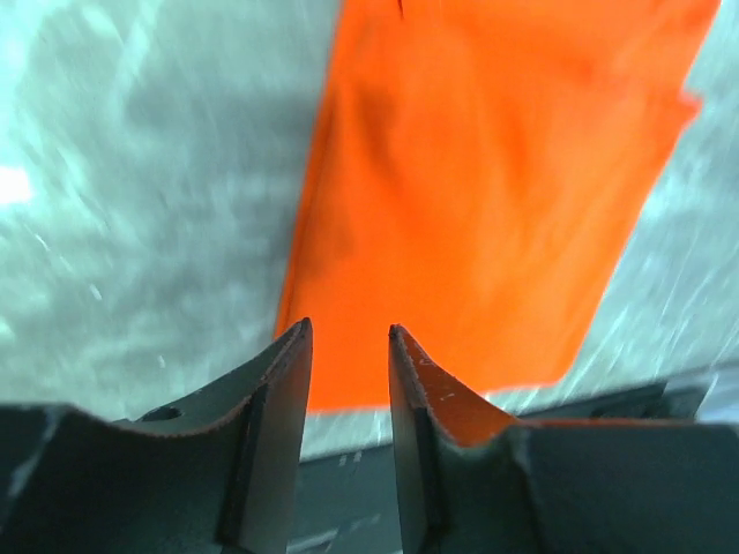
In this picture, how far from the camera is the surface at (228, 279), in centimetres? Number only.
20.6

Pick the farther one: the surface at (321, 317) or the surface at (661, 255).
surface at (661, 255)

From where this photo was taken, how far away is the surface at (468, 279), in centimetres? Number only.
26.1

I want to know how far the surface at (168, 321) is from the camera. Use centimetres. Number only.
20.2

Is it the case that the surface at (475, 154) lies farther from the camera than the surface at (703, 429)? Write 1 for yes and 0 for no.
1

